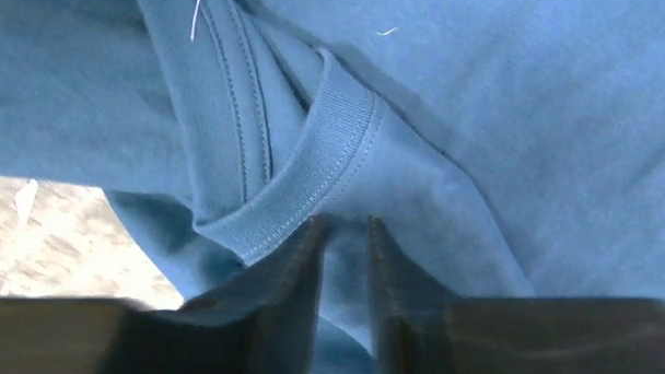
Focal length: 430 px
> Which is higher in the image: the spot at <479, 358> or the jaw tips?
The jaw tips.
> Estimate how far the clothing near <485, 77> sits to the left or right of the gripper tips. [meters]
Right 0.050 m.
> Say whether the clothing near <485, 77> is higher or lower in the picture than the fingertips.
Higher.
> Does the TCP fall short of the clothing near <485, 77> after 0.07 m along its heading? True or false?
False.
